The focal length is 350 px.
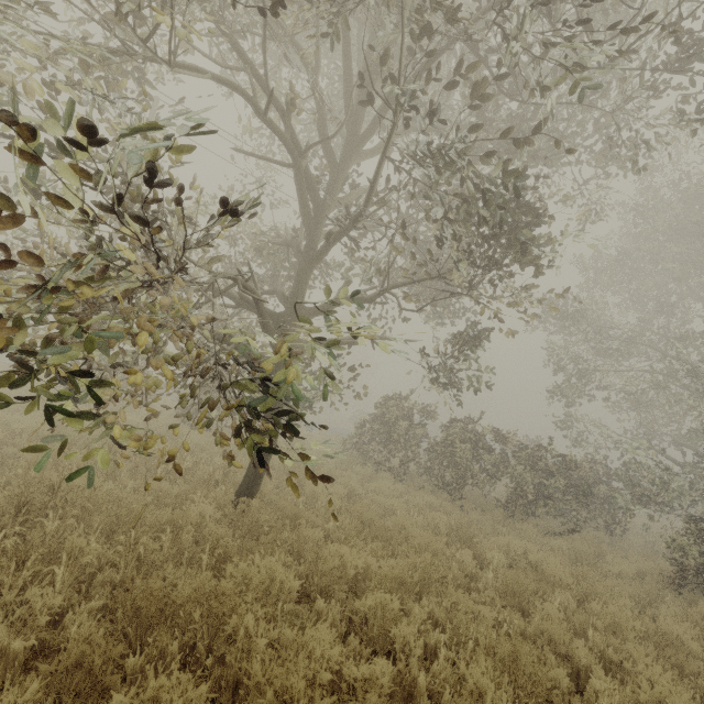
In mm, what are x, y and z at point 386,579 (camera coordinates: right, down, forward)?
(476, 3118, 4832)

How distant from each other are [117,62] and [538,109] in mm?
7718

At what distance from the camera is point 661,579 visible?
334 inches

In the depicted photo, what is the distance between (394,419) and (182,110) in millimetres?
11649

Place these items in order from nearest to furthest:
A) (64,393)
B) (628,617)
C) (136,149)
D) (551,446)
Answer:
(136,149) → (64,393) → (628,617) → (551,446)

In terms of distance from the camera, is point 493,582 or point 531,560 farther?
point 531,560

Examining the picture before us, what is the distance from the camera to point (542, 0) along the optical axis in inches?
130

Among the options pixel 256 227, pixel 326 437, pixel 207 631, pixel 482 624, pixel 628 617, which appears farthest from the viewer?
pixel 326 437

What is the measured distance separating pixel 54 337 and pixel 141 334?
1.52 feet

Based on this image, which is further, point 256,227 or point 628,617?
point 256,227

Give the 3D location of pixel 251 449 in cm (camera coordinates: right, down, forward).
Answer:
(-94, 91, 328)

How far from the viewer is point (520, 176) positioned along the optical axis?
4.22 m

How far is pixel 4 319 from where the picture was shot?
2123 mm

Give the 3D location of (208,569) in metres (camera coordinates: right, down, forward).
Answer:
(-1.72, 2.61, 4.23)

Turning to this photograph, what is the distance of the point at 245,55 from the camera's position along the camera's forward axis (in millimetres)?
5832

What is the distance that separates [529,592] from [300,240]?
335 inches

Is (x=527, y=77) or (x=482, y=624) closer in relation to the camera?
(x=482, y=624)

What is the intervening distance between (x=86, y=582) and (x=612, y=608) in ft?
24.2

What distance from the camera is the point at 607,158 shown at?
763 cm

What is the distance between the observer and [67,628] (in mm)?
3070

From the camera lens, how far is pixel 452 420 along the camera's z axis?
43.7 ft

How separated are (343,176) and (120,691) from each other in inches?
332

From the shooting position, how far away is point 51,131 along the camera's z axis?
5.85ft
